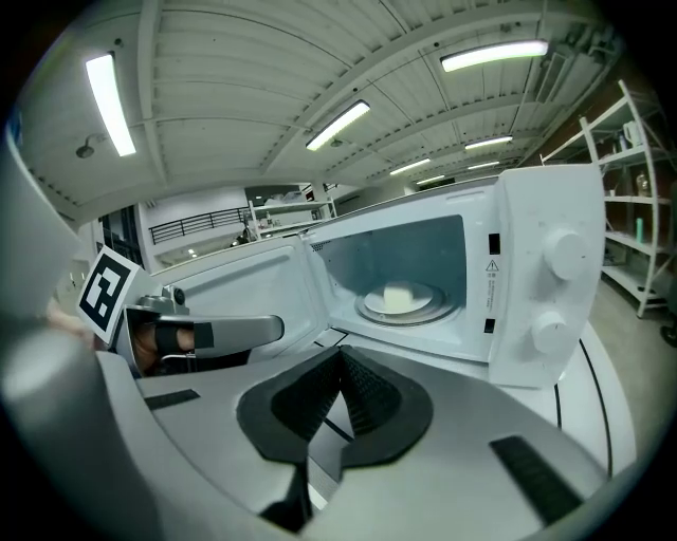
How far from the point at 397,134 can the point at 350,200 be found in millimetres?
2409

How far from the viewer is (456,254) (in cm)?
35.5

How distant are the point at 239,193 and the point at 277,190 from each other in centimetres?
91.2

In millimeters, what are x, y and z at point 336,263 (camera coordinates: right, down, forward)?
(-11, -14, 406)

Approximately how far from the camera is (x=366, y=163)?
355.6cm

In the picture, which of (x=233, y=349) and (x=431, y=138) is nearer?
(x=233, y=349)

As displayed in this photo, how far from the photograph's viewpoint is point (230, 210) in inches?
120.20

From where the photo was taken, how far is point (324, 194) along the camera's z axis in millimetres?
3699

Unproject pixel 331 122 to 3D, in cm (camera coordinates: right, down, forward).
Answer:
(-12.7, -191.9, 164.0)

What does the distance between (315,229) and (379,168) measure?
4749 millimetres

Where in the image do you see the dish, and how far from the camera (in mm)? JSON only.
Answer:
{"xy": [399, 300], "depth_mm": 311}

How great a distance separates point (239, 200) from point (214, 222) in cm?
76.7

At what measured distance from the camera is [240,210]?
3205 mm

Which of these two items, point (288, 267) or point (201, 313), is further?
point (288, 267)

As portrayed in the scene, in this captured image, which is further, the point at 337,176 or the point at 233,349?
the point at 337,176

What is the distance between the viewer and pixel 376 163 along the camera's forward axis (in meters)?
3.632

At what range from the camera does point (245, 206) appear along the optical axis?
3.284 meters

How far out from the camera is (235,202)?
311.0 centimetres
